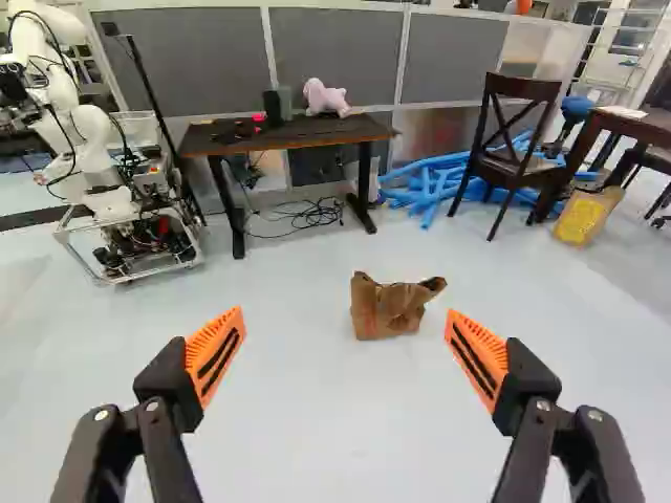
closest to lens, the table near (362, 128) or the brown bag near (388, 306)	The brown bag.
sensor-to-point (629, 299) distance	1.28 metres.
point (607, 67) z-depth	4.81 metres.
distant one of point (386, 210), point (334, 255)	Point (386, 210).
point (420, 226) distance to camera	1.81 metres.
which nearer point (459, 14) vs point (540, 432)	Point (540, 432).
